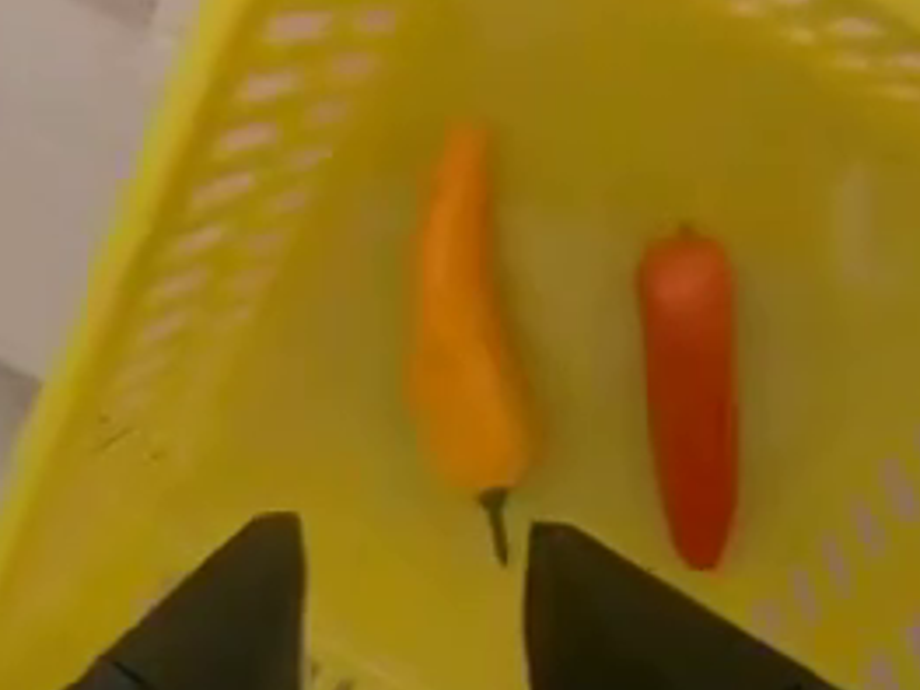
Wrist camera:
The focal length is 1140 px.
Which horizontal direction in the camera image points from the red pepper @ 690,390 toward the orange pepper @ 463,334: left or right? Left.
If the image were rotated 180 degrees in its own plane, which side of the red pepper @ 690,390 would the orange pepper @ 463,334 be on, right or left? Right.
